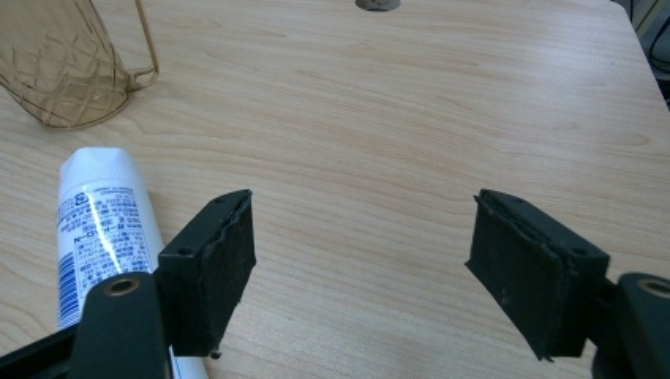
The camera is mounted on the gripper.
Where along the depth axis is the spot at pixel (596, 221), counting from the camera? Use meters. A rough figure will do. It's about 0.19 m away.
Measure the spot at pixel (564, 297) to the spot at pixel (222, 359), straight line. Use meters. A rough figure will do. They're about 0.13 m apart.
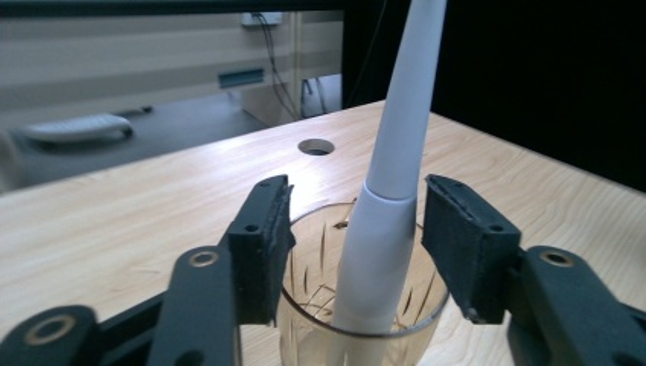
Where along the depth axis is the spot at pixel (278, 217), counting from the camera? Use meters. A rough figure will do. It's about 0.09 m away.
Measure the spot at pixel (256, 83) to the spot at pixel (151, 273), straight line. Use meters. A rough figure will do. They're about 1.34 m apart.
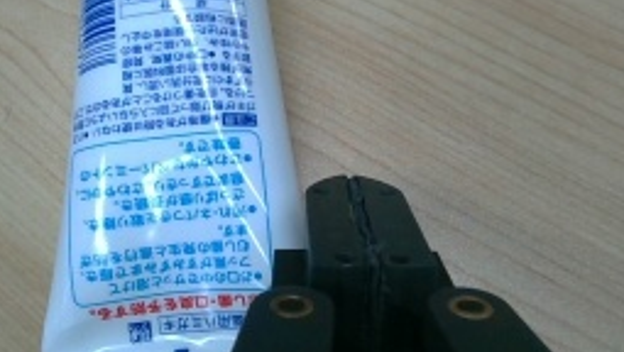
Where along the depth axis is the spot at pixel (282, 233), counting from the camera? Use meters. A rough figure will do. It's about 0.09 m away.
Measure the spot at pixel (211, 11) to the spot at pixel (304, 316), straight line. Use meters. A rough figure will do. They're about 0.07 m apart.
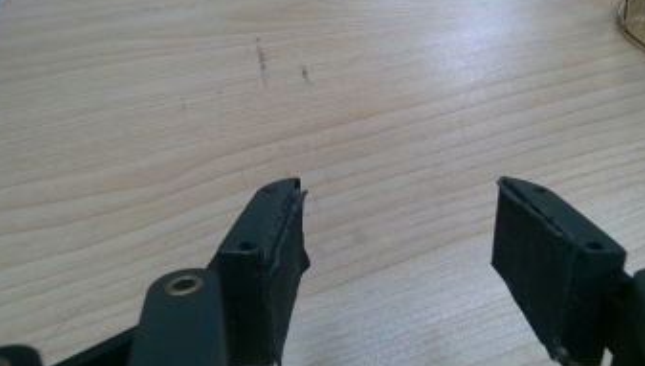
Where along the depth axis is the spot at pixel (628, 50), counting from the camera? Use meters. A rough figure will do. It's about 0.22 m away.
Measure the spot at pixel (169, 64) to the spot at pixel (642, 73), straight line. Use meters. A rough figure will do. They're about 0.25 m apart.
